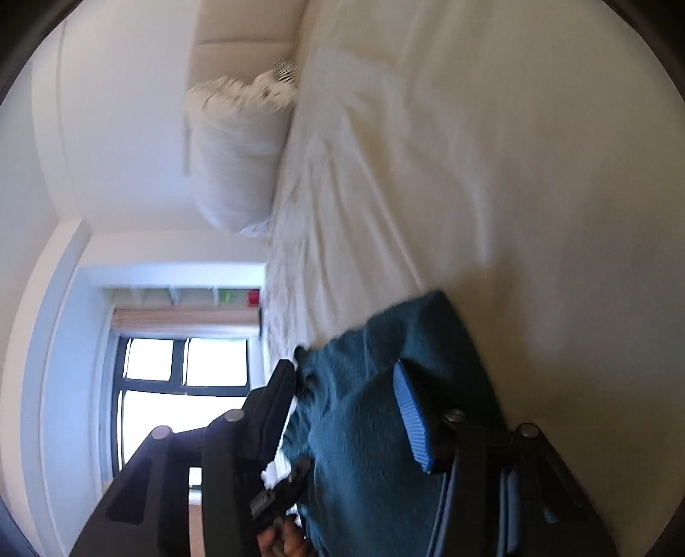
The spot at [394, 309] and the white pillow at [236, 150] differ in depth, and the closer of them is the spot at [394, 309].
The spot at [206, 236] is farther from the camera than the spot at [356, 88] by 1730mm.
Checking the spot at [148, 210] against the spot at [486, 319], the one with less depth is the spot at [486, 319].
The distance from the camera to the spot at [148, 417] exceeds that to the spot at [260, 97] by 1123mm.
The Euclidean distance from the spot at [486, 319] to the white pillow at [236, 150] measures 946mm.
